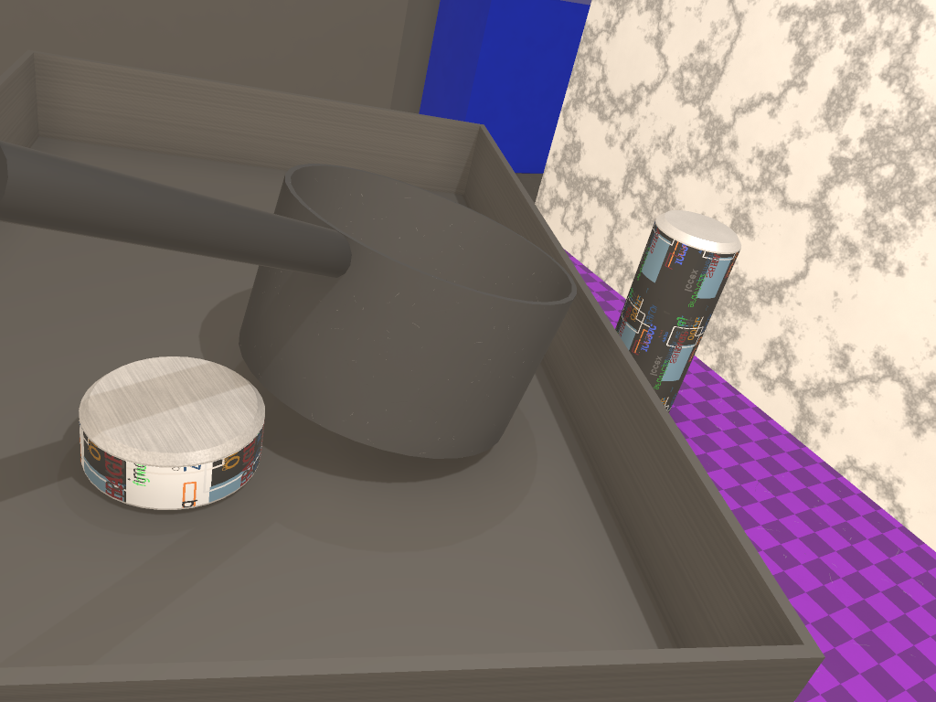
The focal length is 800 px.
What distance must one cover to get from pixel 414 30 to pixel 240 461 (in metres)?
2.588

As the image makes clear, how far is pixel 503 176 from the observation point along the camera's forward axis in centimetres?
68.5

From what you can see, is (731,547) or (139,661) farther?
(731,547)

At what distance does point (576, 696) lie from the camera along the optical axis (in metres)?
0.271

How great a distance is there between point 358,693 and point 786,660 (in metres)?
0.152

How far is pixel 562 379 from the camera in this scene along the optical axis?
20.68 inches

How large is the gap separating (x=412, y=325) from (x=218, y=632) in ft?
0.508

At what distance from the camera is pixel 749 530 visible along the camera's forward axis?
459mm

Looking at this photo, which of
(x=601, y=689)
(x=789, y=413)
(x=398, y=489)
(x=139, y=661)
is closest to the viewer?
(x=601, y=689)

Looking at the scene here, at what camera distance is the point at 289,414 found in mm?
452

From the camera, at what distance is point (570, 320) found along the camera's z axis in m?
0.520

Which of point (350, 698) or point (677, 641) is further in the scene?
point (677, 641)

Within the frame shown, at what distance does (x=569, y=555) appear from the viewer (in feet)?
1.331

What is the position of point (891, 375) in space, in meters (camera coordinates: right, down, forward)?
(0.369, 0.021, 0.692)

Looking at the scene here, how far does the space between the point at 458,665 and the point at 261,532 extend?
0.156 m

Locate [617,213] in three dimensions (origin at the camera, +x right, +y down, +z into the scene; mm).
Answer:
(181, -167, 963)

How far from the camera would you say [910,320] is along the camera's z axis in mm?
673
